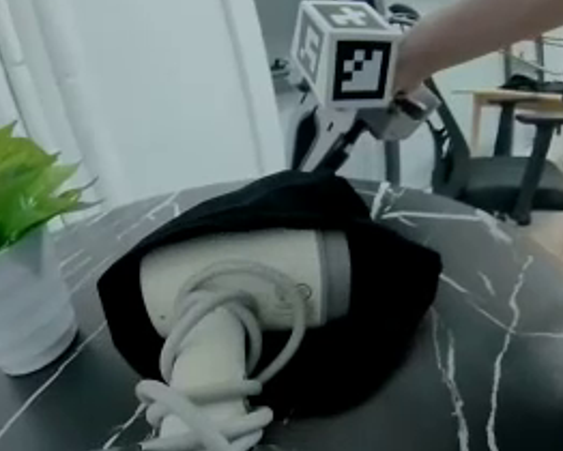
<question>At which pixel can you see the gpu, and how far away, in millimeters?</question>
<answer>not found</answer>
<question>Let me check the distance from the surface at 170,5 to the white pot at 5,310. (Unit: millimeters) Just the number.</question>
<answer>1090</answer>
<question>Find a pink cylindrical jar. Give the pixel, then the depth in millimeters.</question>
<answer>pink cylindrical jar not visible</answer>
